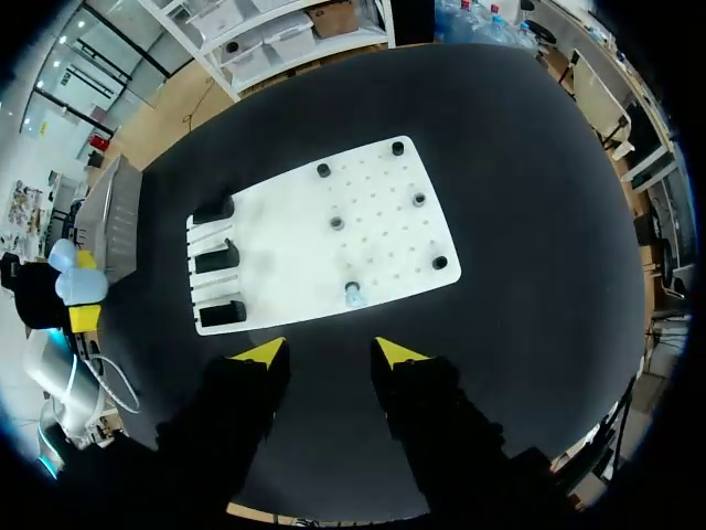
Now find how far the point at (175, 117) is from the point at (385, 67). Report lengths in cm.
230.3 centimetres
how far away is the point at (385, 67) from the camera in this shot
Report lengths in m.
0.247 metres
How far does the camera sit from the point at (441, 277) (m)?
0.192 metres
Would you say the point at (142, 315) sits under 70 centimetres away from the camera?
Yes
